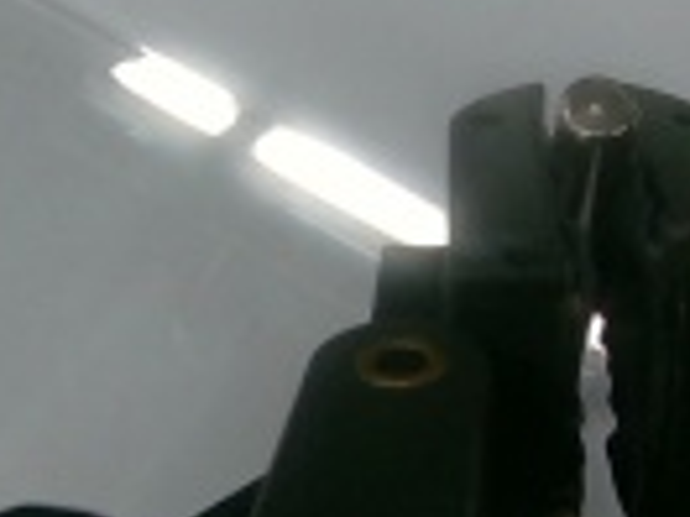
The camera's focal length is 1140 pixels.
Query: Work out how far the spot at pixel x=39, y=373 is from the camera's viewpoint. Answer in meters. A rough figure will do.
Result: ~0.16 meters.
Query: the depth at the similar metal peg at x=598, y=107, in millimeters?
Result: ~97 millimeters.
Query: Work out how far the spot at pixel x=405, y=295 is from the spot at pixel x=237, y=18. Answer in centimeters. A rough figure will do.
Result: ~10 centimeters.
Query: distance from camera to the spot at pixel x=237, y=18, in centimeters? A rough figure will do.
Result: ~18 centimeters.
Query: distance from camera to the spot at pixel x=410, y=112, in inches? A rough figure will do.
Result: ~7 inches.
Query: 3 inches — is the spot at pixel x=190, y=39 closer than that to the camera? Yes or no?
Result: No.
